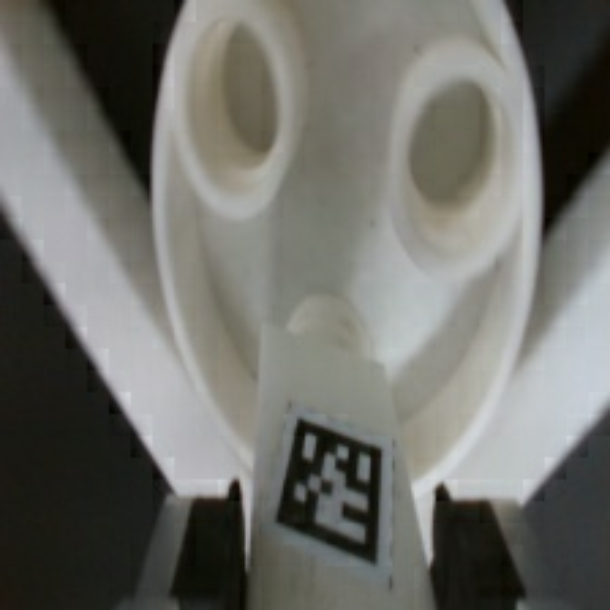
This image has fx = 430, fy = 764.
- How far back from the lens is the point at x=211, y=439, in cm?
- 14 centimetres
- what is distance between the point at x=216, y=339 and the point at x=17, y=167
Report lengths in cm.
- 6 centimetres
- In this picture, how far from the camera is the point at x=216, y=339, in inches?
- 6 inches
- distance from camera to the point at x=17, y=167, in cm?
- 13 centimetres
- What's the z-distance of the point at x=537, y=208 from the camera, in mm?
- 112 millimetres
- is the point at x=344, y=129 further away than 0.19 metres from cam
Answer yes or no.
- no
